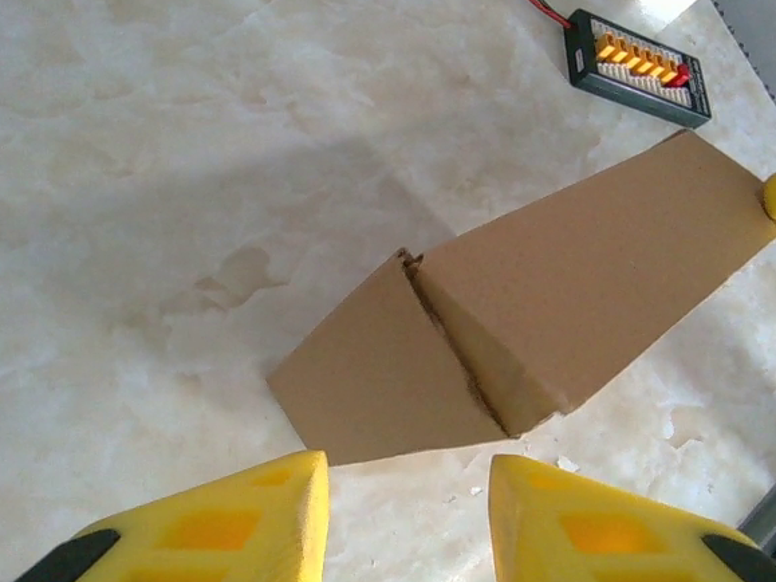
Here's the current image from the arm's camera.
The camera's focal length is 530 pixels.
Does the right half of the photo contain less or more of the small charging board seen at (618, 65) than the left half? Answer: More
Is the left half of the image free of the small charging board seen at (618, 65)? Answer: Yes
